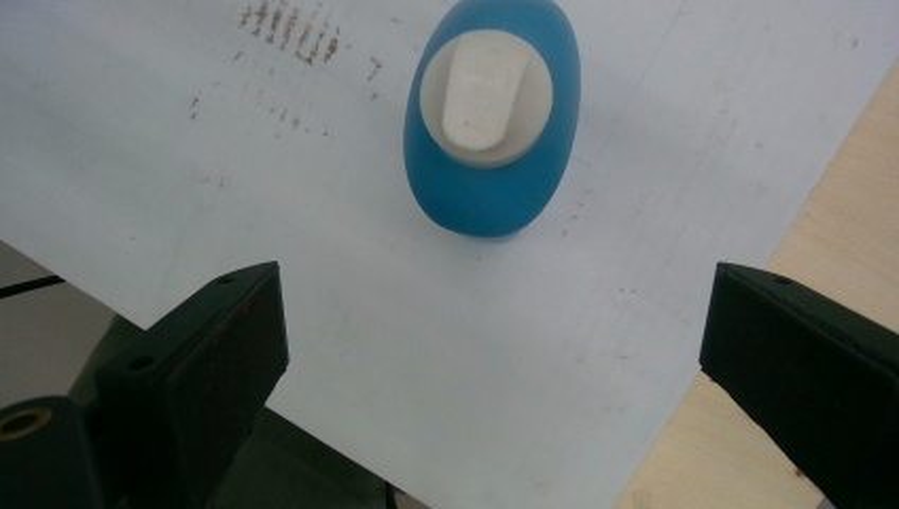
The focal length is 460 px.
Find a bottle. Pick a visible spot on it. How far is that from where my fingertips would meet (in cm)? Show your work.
Where the fingertips would meet: at (485, 281), depth ~ 11.2 cm
Bottle: at (486, 196), depth ~ 13.6 cm
Ahead = object depth - fingertip depth = 13.6 - 11.2 = 2.4 cm
Right of the fingertips ~ 0.2 cm
Down from the fingertips ~ -2.4 cm
Total distance = sqrt(ahead**2 + right**2 + down**2) = sqrt(2.4**2 + 0.2**2 + (-2.4)**2) = 3.4 cm
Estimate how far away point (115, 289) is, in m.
0.33
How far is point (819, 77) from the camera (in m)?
0.28
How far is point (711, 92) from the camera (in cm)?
28.3
